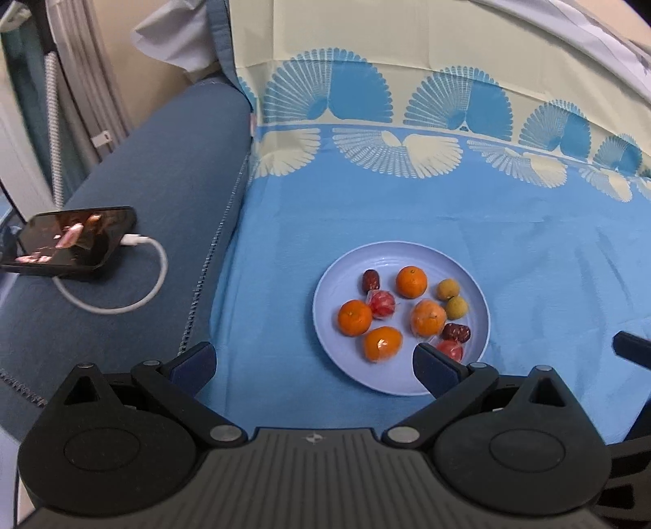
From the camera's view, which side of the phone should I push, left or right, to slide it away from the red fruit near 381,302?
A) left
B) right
B)
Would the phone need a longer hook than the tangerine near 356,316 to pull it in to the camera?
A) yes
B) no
B)
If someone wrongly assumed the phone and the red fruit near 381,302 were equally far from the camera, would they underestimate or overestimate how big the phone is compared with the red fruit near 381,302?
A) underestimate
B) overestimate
B)
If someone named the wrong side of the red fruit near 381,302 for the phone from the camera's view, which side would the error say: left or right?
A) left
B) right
B)
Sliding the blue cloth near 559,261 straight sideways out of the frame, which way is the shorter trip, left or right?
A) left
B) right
B)
